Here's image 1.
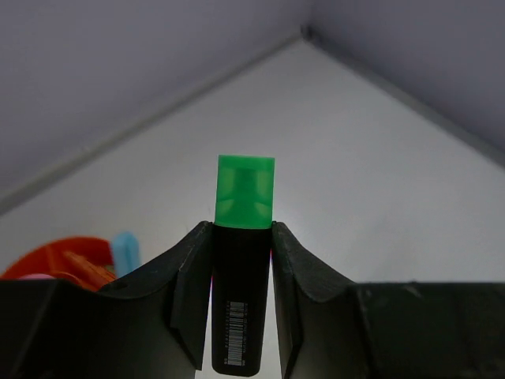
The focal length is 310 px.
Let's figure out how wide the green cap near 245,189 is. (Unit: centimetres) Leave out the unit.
2.5
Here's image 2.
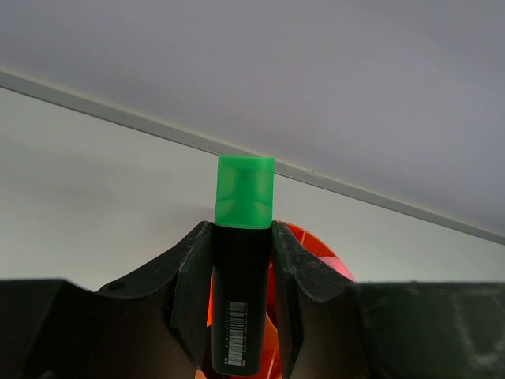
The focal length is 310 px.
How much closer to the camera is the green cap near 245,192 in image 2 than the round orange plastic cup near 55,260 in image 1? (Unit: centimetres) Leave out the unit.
17.5
